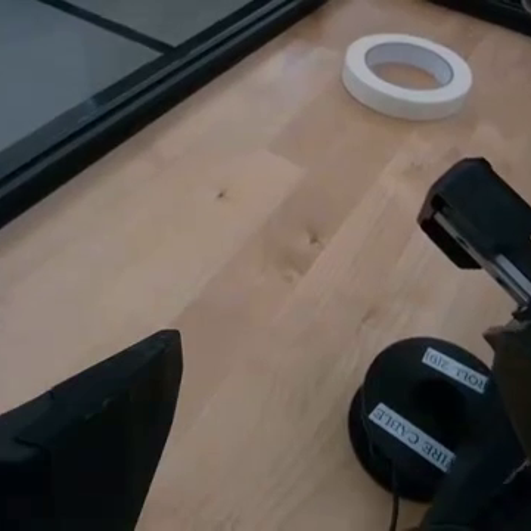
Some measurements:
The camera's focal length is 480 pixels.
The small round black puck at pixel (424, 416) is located 0.113 m from the end effector's fingertips.
